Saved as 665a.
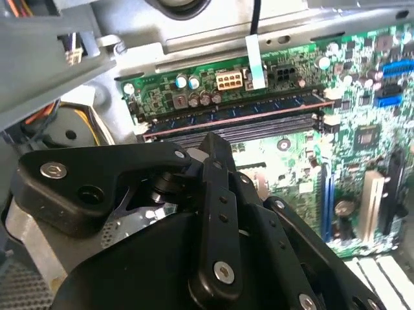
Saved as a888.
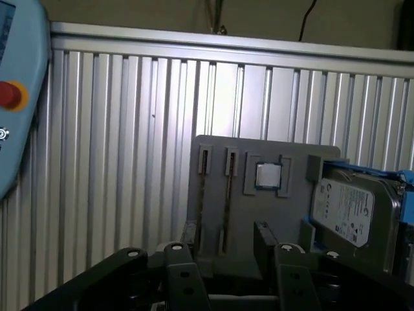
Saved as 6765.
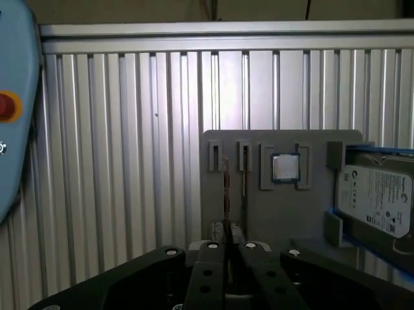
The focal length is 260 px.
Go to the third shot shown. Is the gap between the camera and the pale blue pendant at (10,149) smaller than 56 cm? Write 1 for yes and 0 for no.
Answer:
1
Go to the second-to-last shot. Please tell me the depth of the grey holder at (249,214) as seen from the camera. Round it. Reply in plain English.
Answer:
The distance from the camera to the grey holder at (249,214) comes out to 36 cm.
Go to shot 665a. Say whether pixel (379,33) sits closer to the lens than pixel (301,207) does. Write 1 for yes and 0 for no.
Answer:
1
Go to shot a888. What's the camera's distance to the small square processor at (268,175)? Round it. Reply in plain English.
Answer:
Judging by eye, the small square processor at (268,175) is 34 cm from the camera.
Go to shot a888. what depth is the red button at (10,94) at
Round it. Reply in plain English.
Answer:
The picture puts the red button at (10,94) at a depth of 30 cm.
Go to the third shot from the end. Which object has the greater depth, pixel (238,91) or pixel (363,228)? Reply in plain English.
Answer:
Checking pixel (238,91) against pixel (363,228), the farther from the camera turns out to be pixel (363,228).
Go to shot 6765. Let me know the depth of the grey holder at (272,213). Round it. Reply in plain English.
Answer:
The grey holder at (272,213) has a depth from the camera of 33 cm.
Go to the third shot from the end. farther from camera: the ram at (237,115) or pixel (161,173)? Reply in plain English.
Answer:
Comparing pixel (161,173) and the ram at (237,115), the more distant object is the ram at (237,115).
